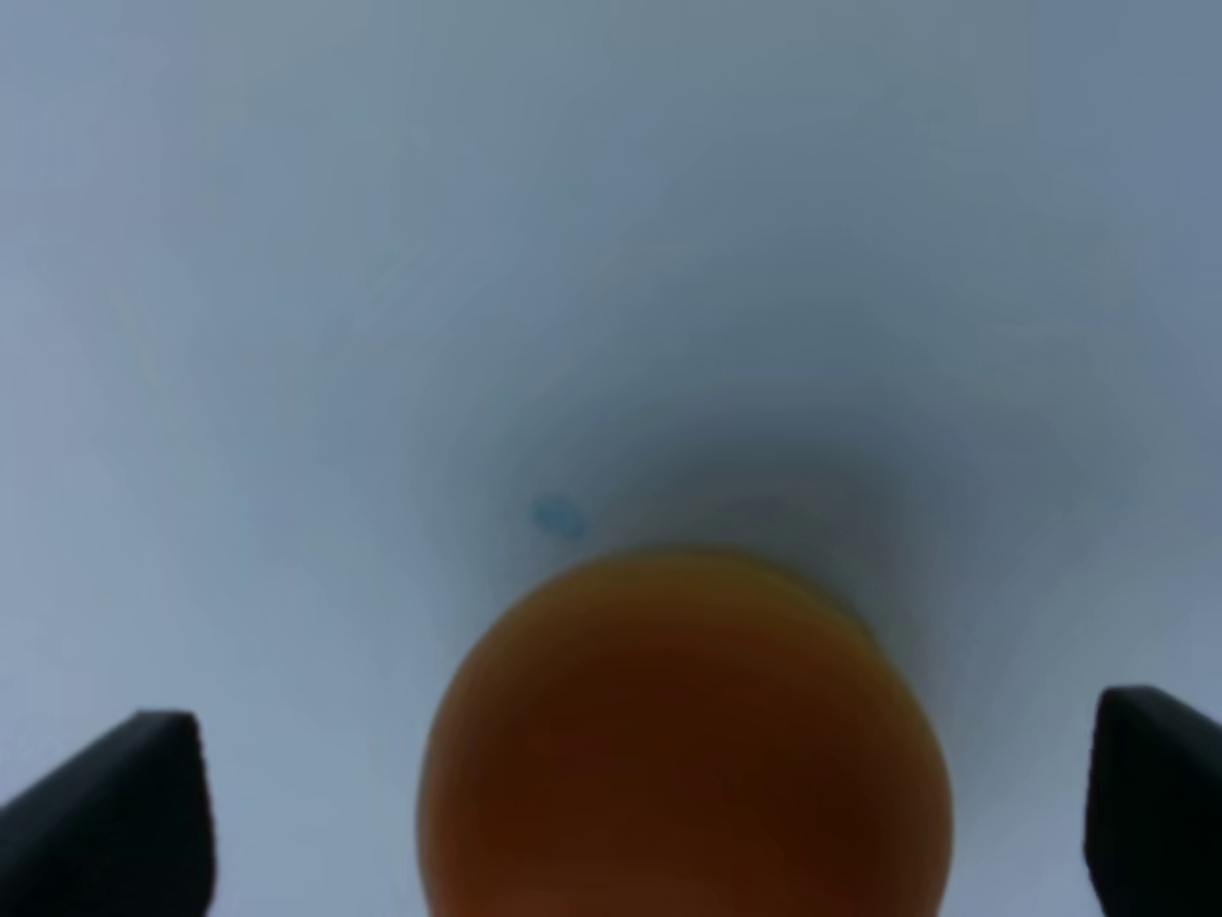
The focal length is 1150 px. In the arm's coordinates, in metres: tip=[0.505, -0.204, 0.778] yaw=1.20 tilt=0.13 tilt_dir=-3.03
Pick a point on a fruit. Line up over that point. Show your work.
Fruit: pixel (684, 747)
Going straight down, the gripper lands at: (655, 704)
Gap right in the picture: about 0.004 m
Gap up in the picture: about -0.005 m
Picture right, in the arm's axes = (cos(yaw), sin(yaw)) = (cos(1.20), sin(1.20)) = (0.362, 0.932)
Picture up, in the arm's axes = (-sin(yaw), cos(yaw)) = (-0.932, 0.362)
Move = gap right * picture right + gap up * picture up = 0.004 * (0.362, 0.932) + (-0.005) * (-0.932, 0.362) = (0.006, 0.002) m
Goal = tip + move = (0.505, -0.204) + (0.006, 0.002) = (0.511, -0.202) m
Length of the move = sqrt(0.006^2 + 0.002^2) = 0.006 m
Already lined up (within 0.02 m)? 0.006 < 0.02, so yes
